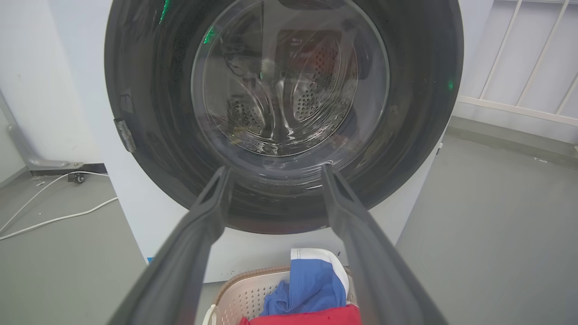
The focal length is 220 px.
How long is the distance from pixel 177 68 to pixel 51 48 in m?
0.801

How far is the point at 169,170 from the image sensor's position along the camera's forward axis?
13.39 inches

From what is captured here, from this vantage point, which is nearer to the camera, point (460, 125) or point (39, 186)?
point (39, 186)

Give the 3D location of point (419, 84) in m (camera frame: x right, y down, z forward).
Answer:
(0.199, -0.107, 0.324)

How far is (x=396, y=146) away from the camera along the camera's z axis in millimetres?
372

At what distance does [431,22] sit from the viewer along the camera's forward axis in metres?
0.277

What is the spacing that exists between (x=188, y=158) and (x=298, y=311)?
343mm

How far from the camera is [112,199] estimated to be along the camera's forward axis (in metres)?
0.840

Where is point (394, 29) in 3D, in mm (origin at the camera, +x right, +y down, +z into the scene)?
(146, -170, 291)

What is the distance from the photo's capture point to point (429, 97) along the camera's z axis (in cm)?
33.0

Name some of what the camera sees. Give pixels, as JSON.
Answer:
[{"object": "washing machine door", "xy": [289, 112]}]

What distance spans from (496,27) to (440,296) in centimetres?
166.3

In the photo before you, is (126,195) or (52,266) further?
(52,266)

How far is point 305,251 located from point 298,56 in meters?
0.390

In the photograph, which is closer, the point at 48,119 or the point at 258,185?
the point at 258,185

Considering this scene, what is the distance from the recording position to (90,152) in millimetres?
927

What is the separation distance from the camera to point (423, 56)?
0.304 metres

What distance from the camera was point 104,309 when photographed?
0.506 metres
